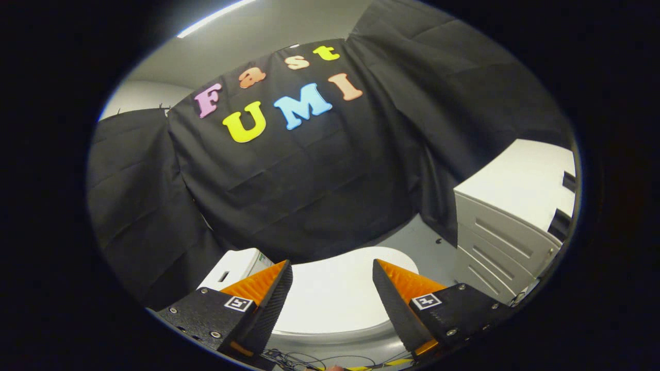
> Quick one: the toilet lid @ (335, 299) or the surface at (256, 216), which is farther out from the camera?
The surface at (256, 216)
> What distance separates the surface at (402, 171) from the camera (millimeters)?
1192 mm
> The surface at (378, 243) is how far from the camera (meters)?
1.178 m
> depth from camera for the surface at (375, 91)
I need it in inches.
39.2 in
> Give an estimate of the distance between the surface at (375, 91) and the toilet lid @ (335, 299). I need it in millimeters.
1365 mm
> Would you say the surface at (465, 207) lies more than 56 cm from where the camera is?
No
